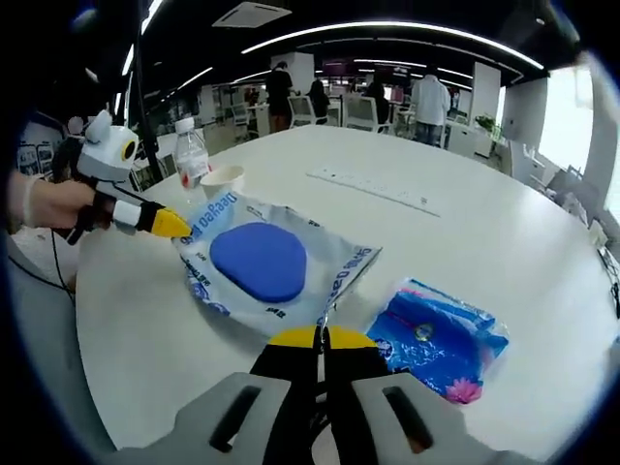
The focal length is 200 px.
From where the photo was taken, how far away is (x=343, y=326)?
0.177m

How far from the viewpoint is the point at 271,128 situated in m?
3.348

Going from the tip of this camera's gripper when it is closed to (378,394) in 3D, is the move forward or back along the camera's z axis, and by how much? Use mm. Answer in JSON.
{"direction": "back", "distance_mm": 78}

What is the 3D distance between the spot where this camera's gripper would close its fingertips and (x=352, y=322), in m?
0.063

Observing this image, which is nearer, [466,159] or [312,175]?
[312,175]

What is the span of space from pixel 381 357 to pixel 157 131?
6.102 meters

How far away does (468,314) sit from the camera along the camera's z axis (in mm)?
157

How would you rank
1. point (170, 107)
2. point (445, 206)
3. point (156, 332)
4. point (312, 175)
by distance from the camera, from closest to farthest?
point (156, 332)
point (445, 206)
point (312, 175)
point (170, 107)

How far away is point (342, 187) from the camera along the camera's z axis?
39.6 centimetres

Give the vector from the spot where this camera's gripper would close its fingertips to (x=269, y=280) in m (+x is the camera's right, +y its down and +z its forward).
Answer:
(-0.051, -0.019, 0.033)

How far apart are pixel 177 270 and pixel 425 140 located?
107.46 inches

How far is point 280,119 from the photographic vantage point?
3069mm

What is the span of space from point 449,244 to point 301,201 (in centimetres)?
25.3

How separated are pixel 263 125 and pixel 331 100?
1.601 metres

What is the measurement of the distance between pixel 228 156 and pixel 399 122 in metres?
2.989

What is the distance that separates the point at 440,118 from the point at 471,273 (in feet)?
8.178

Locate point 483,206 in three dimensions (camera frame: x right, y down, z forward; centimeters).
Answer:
(37.4, -6.5, 34.9)

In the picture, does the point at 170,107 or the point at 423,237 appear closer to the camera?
the point at 423,237

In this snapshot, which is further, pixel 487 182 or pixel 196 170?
pixel 487 182

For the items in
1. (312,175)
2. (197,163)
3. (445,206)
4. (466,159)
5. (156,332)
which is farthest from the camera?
(466,159)

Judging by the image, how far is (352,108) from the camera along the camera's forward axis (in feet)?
7.180

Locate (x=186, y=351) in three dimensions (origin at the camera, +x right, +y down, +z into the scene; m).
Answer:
(-0.131, 0.115, 0.147)

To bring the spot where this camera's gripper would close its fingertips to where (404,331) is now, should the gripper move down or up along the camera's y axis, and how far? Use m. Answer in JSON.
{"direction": "down", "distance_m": 0.031}

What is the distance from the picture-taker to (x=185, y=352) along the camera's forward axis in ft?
0.480

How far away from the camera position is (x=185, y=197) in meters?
0.399

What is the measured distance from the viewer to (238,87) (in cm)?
436.6

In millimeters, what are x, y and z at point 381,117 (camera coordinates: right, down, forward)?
(745, -1405, 2070)
